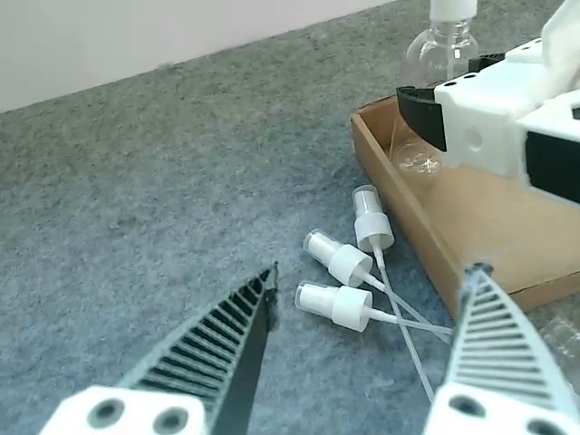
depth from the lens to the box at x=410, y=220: 24.2 cm
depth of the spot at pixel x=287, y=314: 24.9 cm
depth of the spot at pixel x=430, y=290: 24.3 cm
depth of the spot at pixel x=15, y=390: 24.6 cm
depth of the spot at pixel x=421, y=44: 23.1 cm
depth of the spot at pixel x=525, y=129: 14.5 cm
